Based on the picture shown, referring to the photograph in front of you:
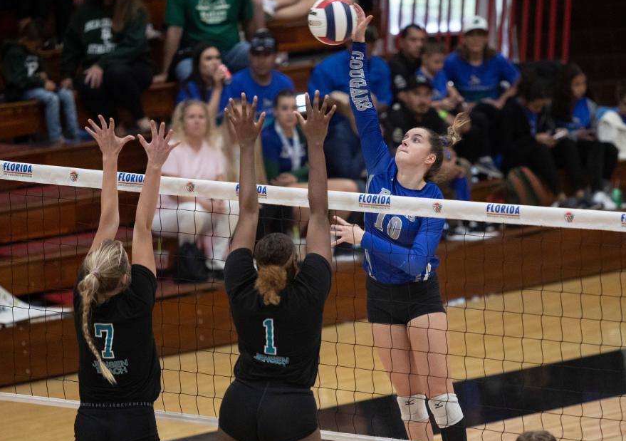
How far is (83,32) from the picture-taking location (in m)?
19.7

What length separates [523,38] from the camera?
85.9 ft

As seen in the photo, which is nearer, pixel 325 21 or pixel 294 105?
pixel 325 21

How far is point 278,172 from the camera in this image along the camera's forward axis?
18949 millimetres

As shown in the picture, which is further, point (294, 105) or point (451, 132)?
point (294, 105)

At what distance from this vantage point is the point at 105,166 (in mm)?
10275

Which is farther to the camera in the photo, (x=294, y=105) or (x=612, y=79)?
(x=612, y=79)

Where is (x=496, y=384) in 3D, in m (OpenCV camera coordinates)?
(1.43, 1.28, 15.92)

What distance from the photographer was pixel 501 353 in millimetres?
17286

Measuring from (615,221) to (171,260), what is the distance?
321 inches

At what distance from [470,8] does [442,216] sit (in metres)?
19.3

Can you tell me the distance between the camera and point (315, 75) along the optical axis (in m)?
20.7

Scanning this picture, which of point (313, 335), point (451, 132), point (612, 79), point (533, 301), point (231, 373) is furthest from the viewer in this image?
point (612, 79)

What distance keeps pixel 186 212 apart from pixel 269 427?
31.0 feet

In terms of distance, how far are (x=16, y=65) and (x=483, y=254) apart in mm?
5022

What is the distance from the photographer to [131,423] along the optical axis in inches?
355

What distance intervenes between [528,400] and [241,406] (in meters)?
6.86

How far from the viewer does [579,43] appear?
28.6 meters

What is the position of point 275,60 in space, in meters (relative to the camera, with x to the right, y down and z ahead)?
(-0.39, -1.69, 21.68)

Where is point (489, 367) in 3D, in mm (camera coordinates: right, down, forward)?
(1441, 1197, 16665)

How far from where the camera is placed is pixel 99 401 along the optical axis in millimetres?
9078

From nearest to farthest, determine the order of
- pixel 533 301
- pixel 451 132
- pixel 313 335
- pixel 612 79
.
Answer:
pixel 313 335 < pixel 451 132 < pixel 533 301 < pixel 612 79

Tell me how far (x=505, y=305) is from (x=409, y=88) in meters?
2.38
